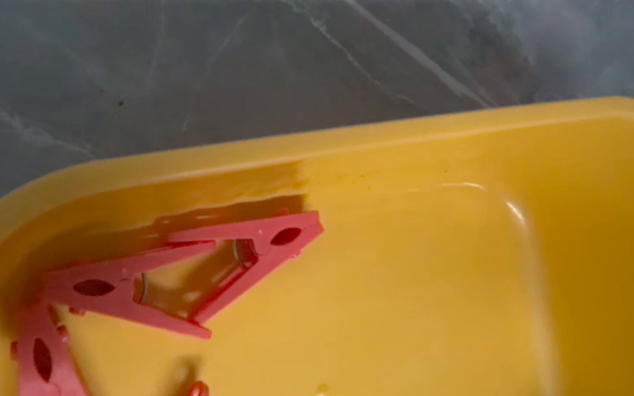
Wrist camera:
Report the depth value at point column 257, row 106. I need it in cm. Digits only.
18
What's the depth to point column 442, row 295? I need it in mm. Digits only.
209
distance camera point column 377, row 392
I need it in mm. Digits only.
193
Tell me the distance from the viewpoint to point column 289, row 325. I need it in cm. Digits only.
18
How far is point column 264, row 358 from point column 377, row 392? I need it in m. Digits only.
0.05
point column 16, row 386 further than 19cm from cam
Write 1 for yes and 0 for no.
0
